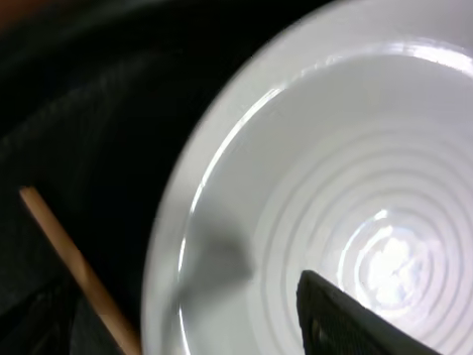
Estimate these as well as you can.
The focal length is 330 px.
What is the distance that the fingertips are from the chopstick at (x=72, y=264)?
3.6 cm.
